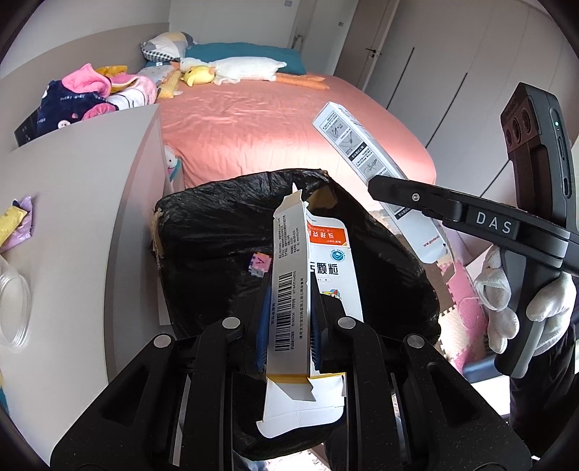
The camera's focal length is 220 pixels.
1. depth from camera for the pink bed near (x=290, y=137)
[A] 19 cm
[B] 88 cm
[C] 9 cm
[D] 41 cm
[B] 88 cm
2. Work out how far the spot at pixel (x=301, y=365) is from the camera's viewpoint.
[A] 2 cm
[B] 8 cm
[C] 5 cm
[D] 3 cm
[B] 8 cm
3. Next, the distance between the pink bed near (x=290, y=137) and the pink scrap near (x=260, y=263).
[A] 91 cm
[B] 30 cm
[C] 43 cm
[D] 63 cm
[D] 63 cm
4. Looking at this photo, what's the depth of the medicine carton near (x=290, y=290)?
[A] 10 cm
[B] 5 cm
[A] 10 cm
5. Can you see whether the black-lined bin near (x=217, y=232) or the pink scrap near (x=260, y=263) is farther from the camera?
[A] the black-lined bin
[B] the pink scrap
[B] the pink scrap
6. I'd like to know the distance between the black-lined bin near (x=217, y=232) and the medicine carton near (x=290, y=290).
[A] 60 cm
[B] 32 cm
[B] 32 cm
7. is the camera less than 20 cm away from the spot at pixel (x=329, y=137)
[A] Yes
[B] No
[A] Yes
